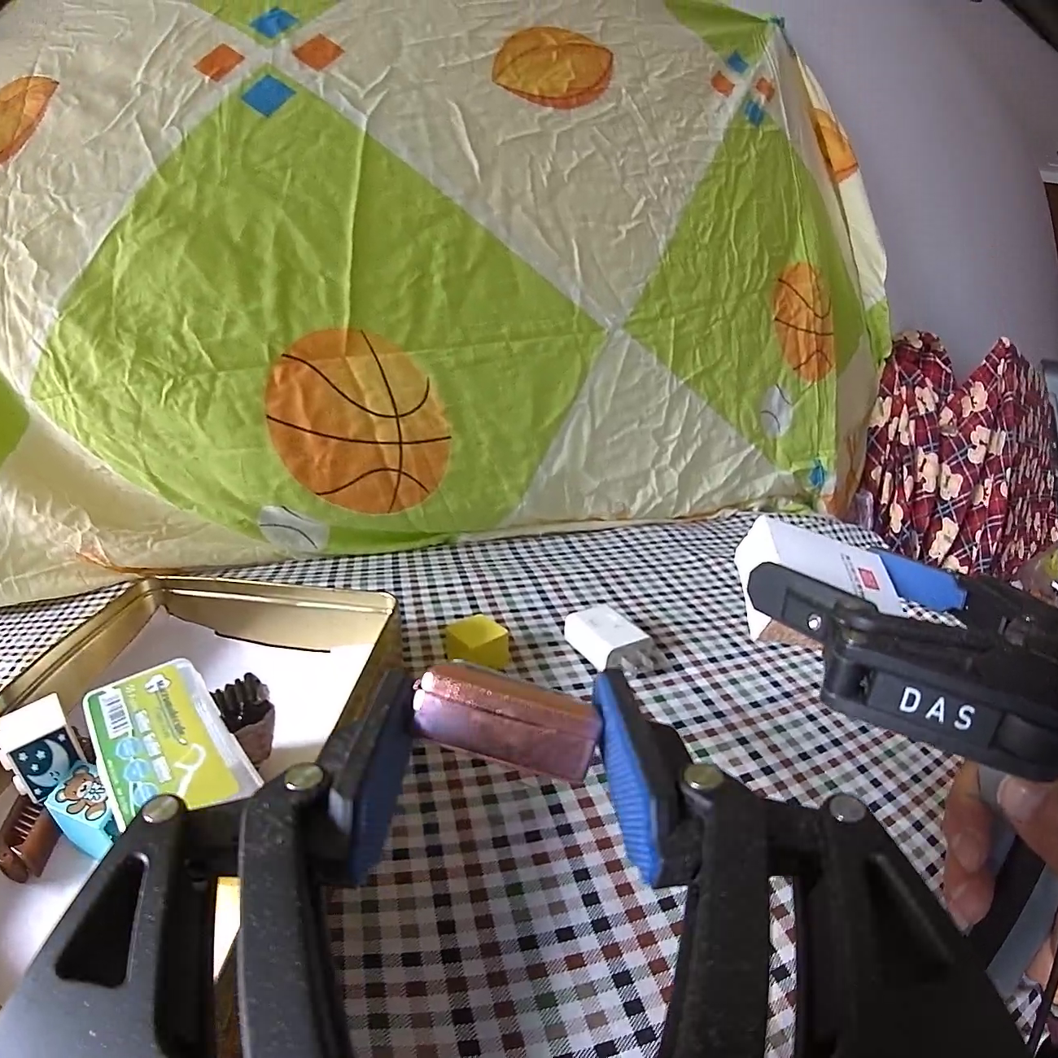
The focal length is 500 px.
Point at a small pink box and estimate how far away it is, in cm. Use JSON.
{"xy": [507, 721], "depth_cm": 9.7}
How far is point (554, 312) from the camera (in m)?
0.405
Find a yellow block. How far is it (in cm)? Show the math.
Pixel: (477, 640)
Edges: (443, 632), (510, 647)
Span in pixels = sqrt((510 - 443)^2 + (647 - 632)^2) = 69 px
Physical span: about 4.1 cm
Depth = focal length * physical span / span in pixels = 500 * 4.1 / 69 = 29.7 cm
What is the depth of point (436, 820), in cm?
19.1
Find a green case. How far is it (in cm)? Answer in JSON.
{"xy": [165, 737], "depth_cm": 13.1}
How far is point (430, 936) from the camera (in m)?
0.137
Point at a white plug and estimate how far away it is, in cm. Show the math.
Pixel: (603, 636)
Edges: (576, 611), (641, 668)
Span in pixels = sqrt((641 - 576)^2 + (668 - 611)^2) = 86 px
Physical span: about 5.6 cm
Depth = focal length * physical span / span in pixels = 500 * 5.6 / 86 = 32.6 cm
